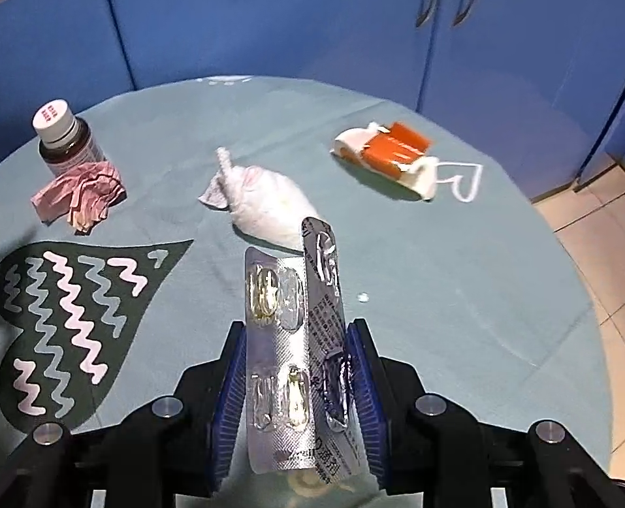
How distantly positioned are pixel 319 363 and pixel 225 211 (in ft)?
0.571

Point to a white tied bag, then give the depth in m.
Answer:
[264,201], 0.242 m

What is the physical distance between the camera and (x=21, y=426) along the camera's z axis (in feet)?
0.592

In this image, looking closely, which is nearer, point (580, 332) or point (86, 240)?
point (580, 332)

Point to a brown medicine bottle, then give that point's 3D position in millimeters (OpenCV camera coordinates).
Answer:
(63,138), at (-176, -79, 236)

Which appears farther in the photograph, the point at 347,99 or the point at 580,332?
the point at 347,99

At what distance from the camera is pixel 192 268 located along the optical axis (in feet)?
0.800

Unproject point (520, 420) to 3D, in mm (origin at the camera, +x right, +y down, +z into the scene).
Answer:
(119, 96, 193)

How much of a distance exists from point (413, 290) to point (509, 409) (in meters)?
0.094

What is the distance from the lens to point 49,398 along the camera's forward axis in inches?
7.59

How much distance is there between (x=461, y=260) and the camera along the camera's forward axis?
25.1cm

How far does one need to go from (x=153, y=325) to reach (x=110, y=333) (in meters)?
0.028

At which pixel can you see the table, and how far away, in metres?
(462, 309), 0.232 metres

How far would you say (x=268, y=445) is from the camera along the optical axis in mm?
110

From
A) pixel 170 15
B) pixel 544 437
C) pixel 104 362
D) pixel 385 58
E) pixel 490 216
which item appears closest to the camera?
pixel 544 437

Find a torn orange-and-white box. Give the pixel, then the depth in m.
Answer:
[393,157], 0.259 m

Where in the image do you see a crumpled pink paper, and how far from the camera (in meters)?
(80, 193), 0.249 meters

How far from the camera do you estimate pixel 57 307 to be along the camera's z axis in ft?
0.736

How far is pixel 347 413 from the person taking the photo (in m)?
0.116

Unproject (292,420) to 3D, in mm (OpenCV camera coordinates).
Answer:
(-5, 49, 112)

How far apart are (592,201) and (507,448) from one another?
1357mm

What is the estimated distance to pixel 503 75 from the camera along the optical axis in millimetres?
562
